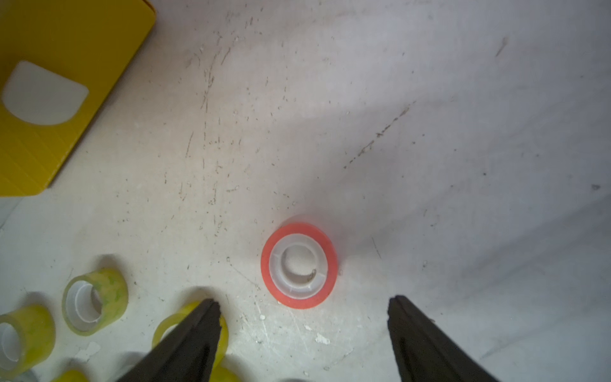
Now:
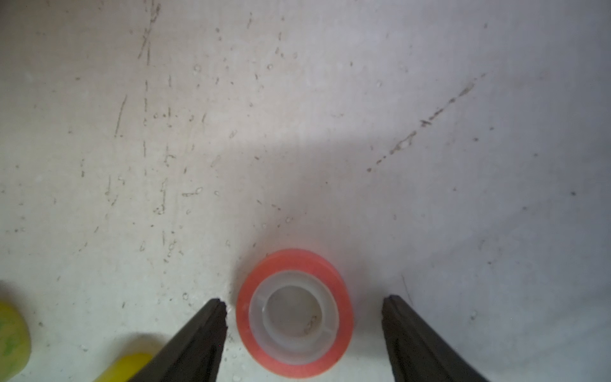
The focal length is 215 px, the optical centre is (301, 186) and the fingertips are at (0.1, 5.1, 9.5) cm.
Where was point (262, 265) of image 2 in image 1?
[276, 232]
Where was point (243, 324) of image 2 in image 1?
[266, 274]
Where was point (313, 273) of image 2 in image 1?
[309, 235]
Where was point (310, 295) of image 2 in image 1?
[308, 251]
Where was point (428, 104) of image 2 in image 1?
[380, 122]
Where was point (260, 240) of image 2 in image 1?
[276, 218]
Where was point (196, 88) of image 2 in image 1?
[235, 124]
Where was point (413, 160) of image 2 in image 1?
[373, 159]
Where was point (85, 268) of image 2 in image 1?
[165, 243]
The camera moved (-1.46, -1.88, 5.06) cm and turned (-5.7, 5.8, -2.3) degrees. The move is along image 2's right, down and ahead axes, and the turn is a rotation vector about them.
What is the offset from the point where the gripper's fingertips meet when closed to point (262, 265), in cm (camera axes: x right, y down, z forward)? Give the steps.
Same point in image 1: (276, 232)
Lens distortion: small
Without the rotation = (276, 232) rotated by (5.7, -5.8, 2.3) degrees = (253, 209)
Disparity in y = 209 − 265 = -56 px
Pixels from centre = 209 − 186 = 23 px
Depth = (focal length × move down − pixels from centre × move ahead) ÷ disparity = (215 × (-1.88) − 23 × 5.06) ÷ (-56) = (-404.2 − 116.38) ÷ (-56) = -520.58 ÷ (-56) = 9.3 cm
Right of the camera ≈ -1.7 cm
Down from the camera ≈ 3.2 cm
From the fingertips = (right, down, depth) − fingertips = (-1.7, 3.2, 9.3) − (0.1, 5.1, 9.5) = (-1.8, -1.9, -0.2) cm
Is that point where the fingertips would close? maybe
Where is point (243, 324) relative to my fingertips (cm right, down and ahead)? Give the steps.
Same point in image 1: (266, 274)
Lens distortion: small
Without the rotation = (266, 274) rotated by (5.7, -5.8, 2.3) degrees = (242, 250)
Disparity in y = 250 − 324 = -74 px
Pixels from centre = 250 − 186 = 64 px
Depth = (focal length × move down − pixels from centre × move ahead) ÷ disparity = (215 × (-1.88) − 64 × 5.06) ÷ (-74) = (-404.2 − 323.84) ÷ (-74) = -728.04 ÷ (-74) = 9.8 cm
Right of the camera ≈ -2.7 cm
Down from the camera ≈ 5.9 cm
From the fingertips = (right, down, depth) − fingertips = (-2.7, 5.9, 9.8) − (0.1, 5.1, 9.5) = (-2.8, 0.8, 0.3) cm
Is that point where the fingertips would close? maybe
